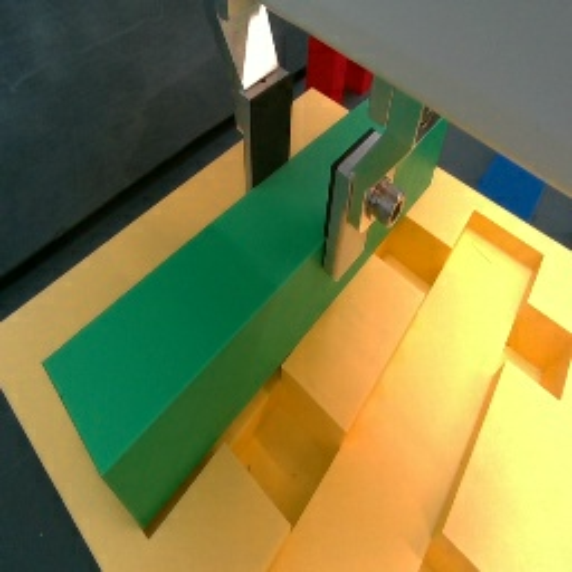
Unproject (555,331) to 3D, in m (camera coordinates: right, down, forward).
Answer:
(0.133, 0.016, 0.167)

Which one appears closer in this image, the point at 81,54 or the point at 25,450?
the point at 25,450

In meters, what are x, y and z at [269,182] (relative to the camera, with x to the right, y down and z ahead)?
(-0.004, -0.034, 0.148)

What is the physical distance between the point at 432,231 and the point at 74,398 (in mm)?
176

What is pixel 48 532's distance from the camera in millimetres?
157

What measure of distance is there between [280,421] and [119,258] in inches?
3.77

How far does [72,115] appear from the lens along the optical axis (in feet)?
0.786

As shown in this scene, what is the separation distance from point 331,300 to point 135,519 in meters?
0.100

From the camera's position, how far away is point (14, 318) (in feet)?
0.486

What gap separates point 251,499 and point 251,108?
0.340ft

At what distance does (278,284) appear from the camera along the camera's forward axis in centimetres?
12.0

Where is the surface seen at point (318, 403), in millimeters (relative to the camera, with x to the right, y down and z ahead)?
(16, 34, 139)

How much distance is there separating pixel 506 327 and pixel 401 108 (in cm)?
12.4

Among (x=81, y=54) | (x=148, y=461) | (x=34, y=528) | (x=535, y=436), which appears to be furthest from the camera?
(x=81, y=54)

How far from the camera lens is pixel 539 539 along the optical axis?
0.119 meters

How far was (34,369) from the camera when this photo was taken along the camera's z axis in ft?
0.451

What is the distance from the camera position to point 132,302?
0.114 metres

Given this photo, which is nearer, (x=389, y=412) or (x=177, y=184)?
(x=389, y=412)

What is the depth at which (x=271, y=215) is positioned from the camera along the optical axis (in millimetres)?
138

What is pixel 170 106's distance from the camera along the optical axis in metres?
0.282

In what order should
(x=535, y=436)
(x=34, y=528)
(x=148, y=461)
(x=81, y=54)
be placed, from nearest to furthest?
1. (x=148, y=461)
2. (x=535, y=436)
3. (x=34, y=528)
4. (x=81, y=54)

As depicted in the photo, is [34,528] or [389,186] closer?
[389,186]

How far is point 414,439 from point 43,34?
0.286m
